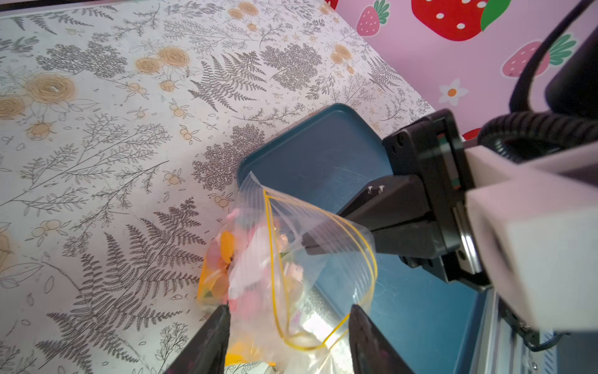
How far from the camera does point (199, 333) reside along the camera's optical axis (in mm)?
75

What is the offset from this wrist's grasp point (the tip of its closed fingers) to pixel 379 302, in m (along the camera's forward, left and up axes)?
(0.166, -0.109, -0.077)

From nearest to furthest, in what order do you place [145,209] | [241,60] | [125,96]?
1. [145,209]
2. [125,96]
3. [241,60]

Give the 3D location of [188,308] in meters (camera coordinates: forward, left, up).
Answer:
(0.198, 0.098, -0.102)

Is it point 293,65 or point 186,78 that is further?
point 293,65

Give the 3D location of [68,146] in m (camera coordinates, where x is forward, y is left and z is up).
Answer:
(0.217, 0.233, 0.047)

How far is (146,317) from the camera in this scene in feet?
0.609

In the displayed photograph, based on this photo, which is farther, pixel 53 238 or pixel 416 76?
pixel 416 76

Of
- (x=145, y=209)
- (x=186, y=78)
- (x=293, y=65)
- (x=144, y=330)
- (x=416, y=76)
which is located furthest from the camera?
(x=416, y=76)

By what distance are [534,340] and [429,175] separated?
40.4 cm

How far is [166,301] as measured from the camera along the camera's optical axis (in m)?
0.195

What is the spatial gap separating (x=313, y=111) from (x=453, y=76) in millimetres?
411

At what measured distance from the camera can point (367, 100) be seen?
1.410ft

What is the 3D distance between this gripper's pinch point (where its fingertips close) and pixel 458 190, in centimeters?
10.4

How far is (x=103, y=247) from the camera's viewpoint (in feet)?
0.639

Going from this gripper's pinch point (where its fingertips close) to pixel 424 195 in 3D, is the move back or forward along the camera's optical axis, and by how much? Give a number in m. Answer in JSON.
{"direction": "forward", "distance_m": 0.020}

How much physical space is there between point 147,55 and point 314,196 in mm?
301

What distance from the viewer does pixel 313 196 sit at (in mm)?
286

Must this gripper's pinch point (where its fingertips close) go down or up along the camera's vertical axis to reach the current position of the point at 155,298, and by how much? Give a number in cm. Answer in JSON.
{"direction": "down", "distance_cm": 4.0}

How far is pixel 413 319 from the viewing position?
0.881ft

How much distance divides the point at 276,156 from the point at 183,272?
0.568 ft

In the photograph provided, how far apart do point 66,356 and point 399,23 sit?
0.762 m

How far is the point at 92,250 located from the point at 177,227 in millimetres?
70

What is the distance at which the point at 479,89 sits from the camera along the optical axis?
0.496m

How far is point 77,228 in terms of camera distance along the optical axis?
0.194 meters

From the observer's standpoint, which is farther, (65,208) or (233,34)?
(233,34)

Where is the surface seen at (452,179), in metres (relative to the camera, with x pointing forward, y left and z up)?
(0.112, -0.086, 0.007)
